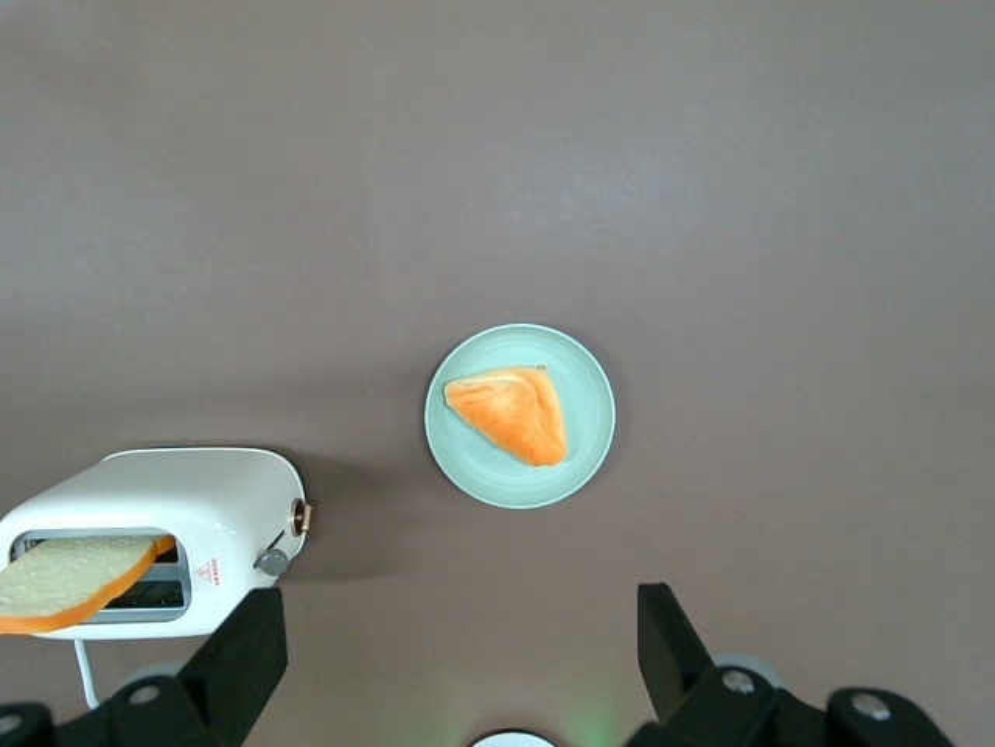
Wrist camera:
Quick one: depth of the toaster?
A. 239 mm
B. 524 mm
C. 109 mm
Answer: B
Please report the distance between the lens and the plate at 482,467.
A. 362 mm
B. 1170 mm
C. 651 mm
Answer: C
Straight-line distance, the toaster at 233,506 to the plate at 482,467?
A. 249 mm
B. 119 mm
C. 57 mm
D. 522 mm
Answer: A
